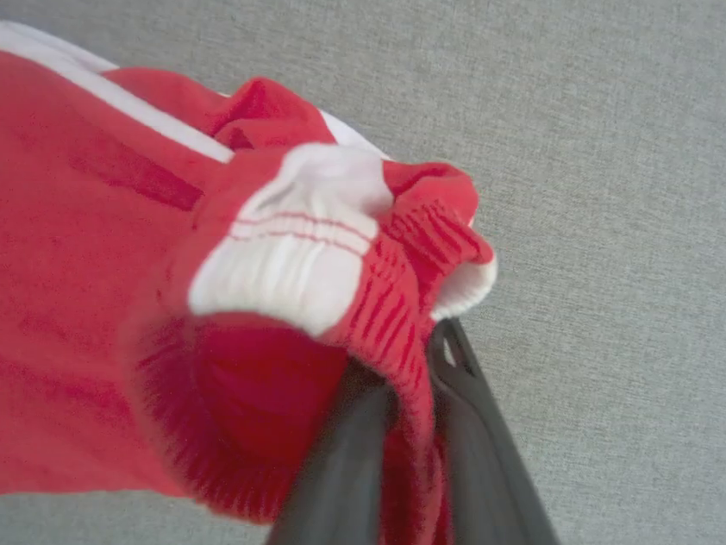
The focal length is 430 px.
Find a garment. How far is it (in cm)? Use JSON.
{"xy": [140, 243], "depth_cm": 13.5}
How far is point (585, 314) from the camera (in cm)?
18.1
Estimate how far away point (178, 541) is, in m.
0.166
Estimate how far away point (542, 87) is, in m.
0.174
